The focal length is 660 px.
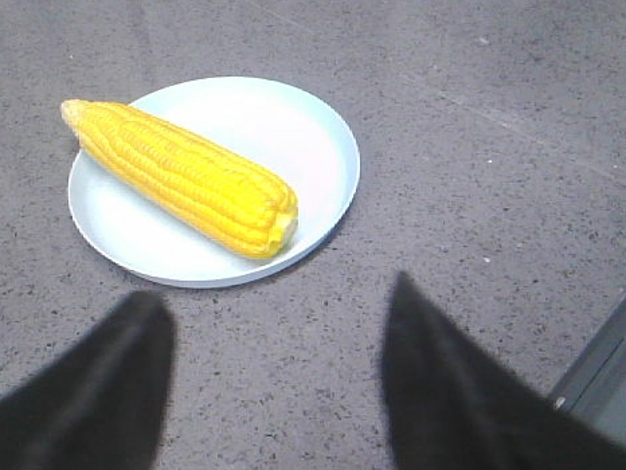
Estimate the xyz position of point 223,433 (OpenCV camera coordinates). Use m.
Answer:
(-0.043, 0.094, 0.321)

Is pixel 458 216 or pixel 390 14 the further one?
pixel 390 14

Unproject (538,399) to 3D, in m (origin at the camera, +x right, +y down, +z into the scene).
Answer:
(0.028, 0.021, 0.087)

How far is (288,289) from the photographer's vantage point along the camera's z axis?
374 mm

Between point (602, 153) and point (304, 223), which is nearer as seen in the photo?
point (304, 223)

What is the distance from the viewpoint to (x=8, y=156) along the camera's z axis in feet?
1.496

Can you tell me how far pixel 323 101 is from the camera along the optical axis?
0.453 m

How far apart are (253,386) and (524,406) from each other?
263 mm

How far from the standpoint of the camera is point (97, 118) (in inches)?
15.99

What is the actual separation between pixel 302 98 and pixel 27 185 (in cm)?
19.8

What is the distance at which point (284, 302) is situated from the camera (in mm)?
368

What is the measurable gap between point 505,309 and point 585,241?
0.071 m

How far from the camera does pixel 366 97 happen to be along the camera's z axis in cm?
48.5

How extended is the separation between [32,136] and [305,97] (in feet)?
0.660

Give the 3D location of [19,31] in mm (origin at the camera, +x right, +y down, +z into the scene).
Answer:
(-261, -180, 565)

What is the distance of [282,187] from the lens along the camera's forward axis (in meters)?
0.369

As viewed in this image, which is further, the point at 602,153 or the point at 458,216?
the point at 602,153

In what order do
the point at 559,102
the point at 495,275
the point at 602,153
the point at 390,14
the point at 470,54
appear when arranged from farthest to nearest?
1. the point at 390,14
2. the point at 470,54
3. the point at 559,102
4. the point at 602,153
5. the point at 495,275

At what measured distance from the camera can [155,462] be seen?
12.28 inches

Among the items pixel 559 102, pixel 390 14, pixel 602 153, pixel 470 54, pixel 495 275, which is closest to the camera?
pixel 495 275

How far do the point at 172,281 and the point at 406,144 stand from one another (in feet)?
0.613

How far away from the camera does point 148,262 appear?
382mm

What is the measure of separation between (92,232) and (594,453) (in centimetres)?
35.2
